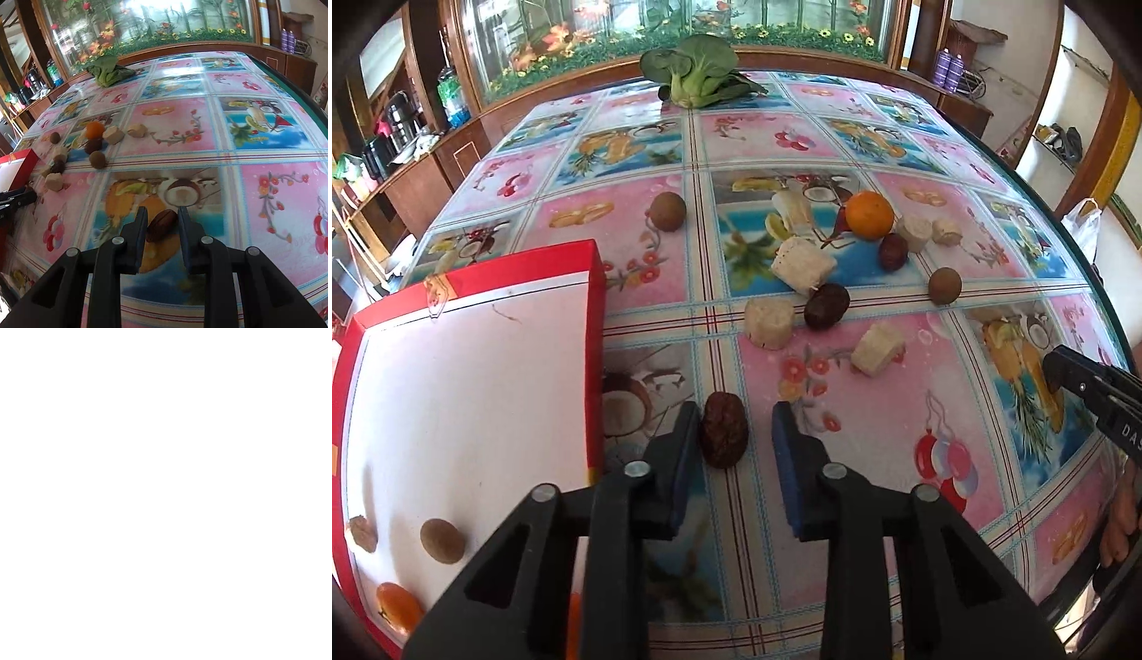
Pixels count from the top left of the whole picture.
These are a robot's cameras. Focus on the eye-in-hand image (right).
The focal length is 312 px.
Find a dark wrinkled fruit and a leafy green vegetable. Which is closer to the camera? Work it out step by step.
Dark wrinkled fruit: pixel (724, 432), depth ≈ 11.0 cm
Leafy green vegetable: pixel (697, 72), depth ≈ 27.1 cm
Depths: 11.0 < 27.1
Answer: dark wrinkled fruit
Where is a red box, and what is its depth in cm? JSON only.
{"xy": [595, 284], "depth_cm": 13.8}
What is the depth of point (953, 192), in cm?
23.6
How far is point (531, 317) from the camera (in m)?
0.146
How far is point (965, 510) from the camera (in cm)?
9.8
